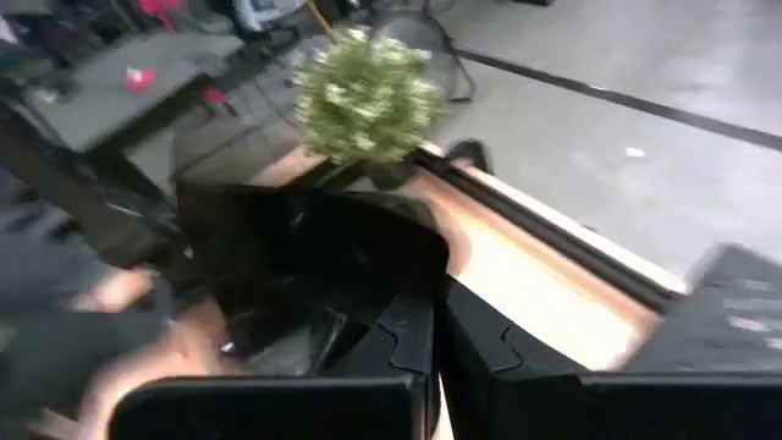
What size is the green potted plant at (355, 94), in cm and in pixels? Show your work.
Physical size ~ 17.6 cm
Edge pixels: (295, 98), (441, 90)
Size in the image = sqrt((441 - 295)**2 + (98 - 90)**2) = 146 px
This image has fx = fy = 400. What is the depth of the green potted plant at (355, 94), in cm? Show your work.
Distance from the camera = focal length * physical size / size in the image = 400 * 17.6 / 146 = 48.2 cm
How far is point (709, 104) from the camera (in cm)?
162.8
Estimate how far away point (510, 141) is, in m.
1.86
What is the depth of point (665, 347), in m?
0.20
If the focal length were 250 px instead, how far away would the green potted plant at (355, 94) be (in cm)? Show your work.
Distance from the camera = focal length * physical size / size in the image = 250 * 17.6 / 146 = 30.1 cm
